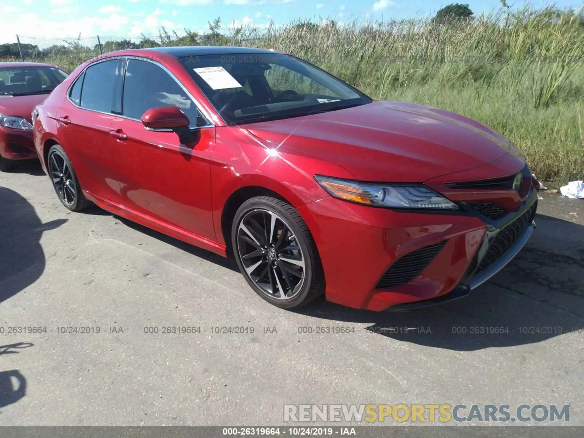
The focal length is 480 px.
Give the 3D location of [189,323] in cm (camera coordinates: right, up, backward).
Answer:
(-66, -67, -309)

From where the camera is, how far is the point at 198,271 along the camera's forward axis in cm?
374

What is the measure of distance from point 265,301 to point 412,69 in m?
7.46

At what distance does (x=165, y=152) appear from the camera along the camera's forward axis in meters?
3.46

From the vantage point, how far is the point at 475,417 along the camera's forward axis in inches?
87.4

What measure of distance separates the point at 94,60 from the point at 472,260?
4015 millimetres

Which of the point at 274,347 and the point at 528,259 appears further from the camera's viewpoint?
the point at 528,259

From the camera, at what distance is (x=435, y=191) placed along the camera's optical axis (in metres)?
2.52

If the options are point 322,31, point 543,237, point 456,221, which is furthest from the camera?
point 322,31

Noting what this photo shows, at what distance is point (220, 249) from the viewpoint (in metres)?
3.42

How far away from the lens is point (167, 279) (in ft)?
12.0

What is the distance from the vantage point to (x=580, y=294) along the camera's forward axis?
314 centimetres

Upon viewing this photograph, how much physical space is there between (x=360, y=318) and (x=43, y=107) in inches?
164

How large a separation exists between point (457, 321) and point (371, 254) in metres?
0.85

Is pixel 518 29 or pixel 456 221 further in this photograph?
pixel 518 29

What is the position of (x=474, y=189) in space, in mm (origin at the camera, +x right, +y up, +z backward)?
(986, 161, -2615)

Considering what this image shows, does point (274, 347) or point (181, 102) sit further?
point (181, 102)

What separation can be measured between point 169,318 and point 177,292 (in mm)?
347

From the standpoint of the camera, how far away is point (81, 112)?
447 cm

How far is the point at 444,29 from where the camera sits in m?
10.3

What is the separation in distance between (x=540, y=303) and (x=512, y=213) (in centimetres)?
69

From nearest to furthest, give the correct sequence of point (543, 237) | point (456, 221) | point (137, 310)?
point (456, 221) → point (137, 310) → point (543, 237)

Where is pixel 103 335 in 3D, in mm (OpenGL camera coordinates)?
(-1183, -732, -3031)
